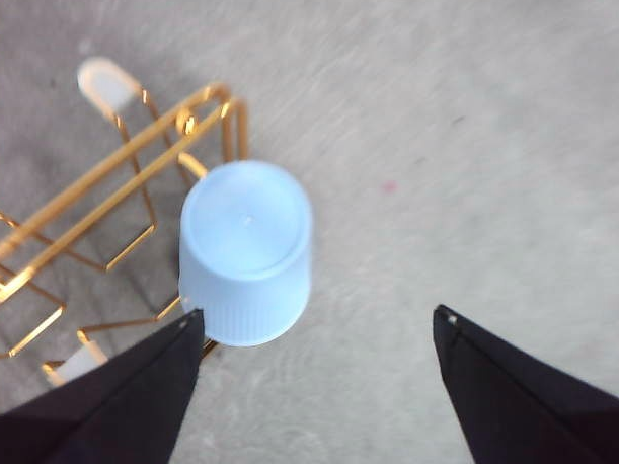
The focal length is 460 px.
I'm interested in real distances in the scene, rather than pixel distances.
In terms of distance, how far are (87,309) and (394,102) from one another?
0.288 meters

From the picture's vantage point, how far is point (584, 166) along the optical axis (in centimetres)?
39.8

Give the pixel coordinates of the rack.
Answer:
(110, 188)

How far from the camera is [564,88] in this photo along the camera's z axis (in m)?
0.415

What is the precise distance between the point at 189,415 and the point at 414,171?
0.250m

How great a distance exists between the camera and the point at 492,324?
35.5 centimetres

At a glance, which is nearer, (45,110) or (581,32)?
(45,110)

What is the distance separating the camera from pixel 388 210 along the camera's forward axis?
368 millimetres

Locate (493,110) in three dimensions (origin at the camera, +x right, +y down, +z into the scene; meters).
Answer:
(0.162, -0.106, 0.401)

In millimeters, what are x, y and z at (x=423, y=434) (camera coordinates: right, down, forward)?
(82, 145, 330)

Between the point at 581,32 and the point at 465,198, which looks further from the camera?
the point at 581,32

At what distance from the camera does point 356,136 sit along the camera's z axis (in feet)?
1.248

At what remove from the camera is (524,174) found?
389 mm

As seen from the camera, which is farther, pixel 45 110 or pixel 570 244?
pixel 570 244

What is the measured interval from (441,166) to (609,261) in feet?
0.525

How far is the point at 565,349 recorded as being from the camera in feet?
1.171

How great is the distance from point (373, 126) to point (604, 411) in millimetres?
336

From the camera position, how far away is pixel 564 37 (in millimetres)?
429
